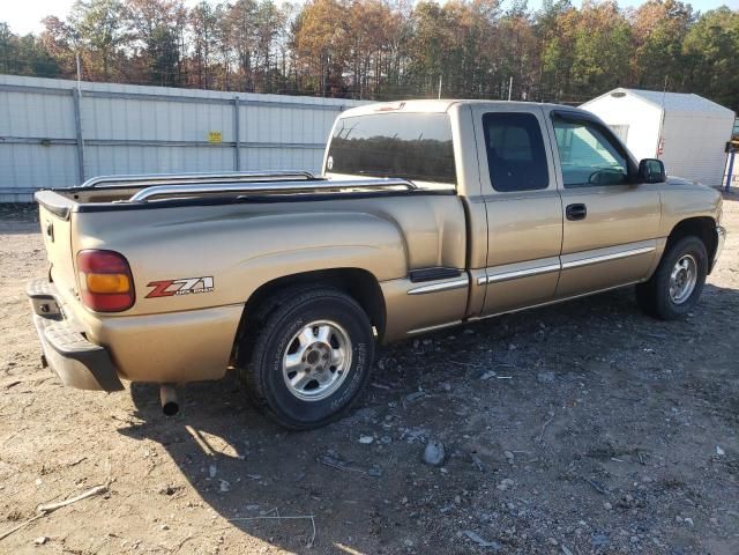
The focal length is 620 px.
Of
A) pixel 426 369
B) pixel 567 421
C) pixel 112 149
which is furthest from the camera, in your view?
pixel 112 149

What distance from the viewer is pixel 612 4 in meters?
69.9

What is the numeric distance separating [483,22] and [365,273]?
64.2m

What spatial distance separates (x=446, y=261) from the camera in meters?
4.05

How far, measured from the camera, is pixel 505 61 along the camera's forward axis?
5619 cm

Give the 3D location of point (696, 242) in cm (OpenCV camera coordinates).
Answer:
(311, -33, 585)

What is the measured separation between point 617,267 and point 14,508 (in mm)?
4518

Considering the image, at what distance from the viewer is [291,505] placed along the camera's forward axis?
297 cm

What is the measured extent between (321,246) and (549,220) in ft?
6.35

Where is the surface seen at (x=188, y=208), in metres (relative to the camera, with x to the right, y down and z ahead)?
(-0.90, -0.34, 3.06)

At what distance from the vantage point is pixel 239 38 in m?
51.8

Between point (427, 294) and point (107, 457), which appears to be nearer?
point (107, 457)

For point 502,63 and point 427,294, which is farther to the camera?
point 502,63

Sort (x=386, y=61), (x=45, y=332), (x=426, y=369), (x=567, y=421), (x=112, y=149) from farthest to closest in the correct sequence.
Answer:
(x=386, y=61) > (x=112, y=149) > (x=426, y=369) > (x=567, y=421) > (x=45, y=332)

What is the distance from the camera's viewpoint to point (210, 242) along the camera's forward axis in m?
3.02

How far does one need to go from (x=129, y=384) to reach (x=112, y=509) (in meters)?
1.41

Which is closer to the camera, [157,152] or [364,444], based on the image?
[364,444]

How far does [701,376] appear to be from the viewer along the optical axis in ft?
15.2

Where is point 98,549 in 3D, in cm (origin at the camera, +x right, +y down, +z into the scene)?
(-115, 116, 262)

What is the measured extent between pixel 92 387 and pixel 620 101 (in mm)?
23462

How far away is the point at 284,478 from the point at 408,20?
60960 mm

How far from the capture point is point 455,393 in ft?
13.7

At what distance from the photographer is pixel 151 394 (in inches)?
159
